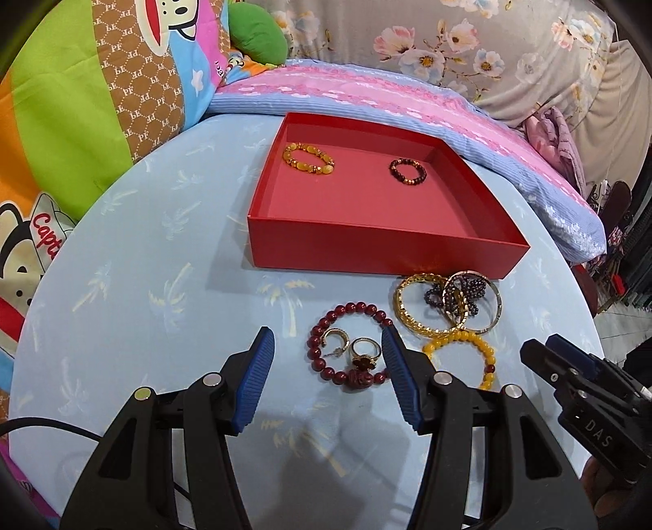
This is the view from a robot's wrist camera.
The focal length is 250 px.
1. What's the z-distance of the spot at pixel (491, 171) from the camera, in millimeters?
From the lens, the spot at pixel (491, 171) is about 422 millimetres away.
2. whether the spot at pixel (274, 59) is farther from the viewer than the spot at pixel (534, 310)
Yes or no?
yes
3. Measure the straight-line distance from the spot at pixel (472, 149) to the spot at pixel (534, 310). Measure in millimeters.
The distance from the spot at pixel (472, 149) to the spot at pixel (534, 310) is 366 millimetres.
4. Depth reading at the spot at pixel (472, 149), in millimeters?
In this image, the depth of the spot at pixel (472, 149) is roughly 411 millimetres.
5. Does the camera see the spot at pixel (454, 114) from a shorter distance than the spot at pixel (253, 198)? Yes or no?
no
